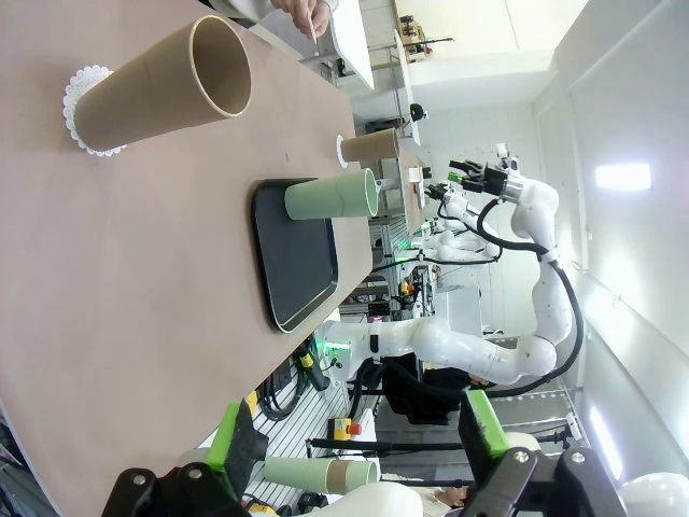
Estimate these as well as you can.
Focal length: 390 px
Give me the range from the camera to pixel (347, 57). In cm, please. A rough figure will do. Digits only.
131

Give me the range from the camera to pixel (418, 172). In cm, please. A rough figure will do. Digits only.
270

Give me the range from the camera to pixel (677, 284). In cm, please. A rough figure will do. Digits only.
188

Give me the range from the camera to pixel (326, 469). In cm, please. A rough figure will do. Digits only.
76

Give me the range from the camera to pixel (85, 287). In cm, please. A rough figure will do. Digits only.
30

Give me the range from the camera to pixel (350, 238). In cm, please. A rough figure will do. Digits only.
110

